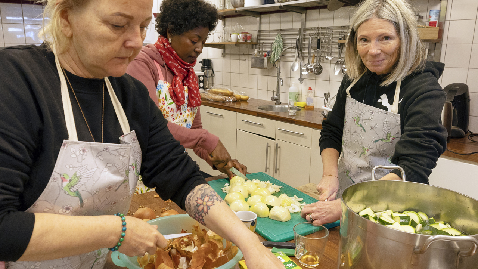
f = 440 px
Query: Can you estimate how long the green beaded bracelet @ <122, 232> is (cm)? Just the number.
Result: 7.2
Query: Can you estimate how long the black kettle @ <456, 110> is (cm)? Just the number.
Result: 25.1
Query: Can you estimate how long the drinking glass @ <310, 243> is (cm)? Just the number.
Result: 10.5
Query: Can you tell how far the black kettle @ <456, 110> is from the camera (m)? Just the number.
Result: 2.022
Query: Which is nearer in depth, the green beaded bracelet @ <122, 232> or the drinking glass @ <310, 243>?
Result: green beaded bracelet
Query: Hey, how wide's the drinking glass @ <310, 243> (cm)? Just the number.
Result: 7.3
